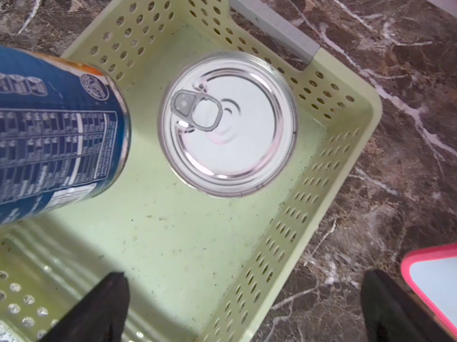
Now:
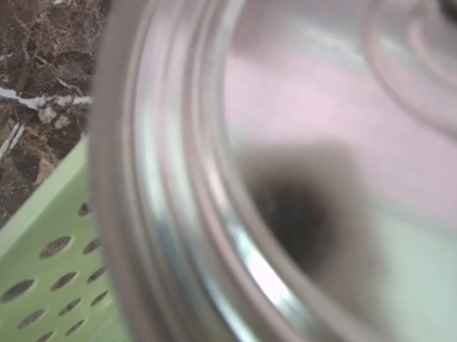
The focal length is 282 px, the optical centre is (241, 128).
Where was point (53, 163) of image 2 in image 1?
[81, 2]
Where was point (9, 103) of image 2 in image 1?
out of view
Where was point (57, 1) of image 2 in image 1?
out of view
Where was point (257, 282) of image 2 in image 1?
moved
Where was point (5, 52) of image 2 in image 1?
out of view
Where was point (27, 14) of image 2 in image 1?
out of view
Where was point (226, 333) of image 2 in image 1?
moved
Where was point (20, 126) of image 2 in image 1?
out of view
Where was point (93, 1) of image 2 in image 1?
out of view
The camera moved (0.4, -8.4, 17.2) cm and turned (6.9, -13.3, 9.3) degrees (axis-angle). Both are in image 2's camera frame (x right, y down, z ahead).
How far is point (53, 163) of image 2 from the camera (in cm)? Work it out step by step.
In image 1: (81, 2)
Lens distortion: small, but non-square pixels can throw off triangulation
Estimated depth ≈ 17.3 cm
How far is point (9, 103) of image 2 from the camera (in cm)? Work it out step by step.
In image 1: out of view, so can't triangulate
Estimated depth ≈ 19.4 cm
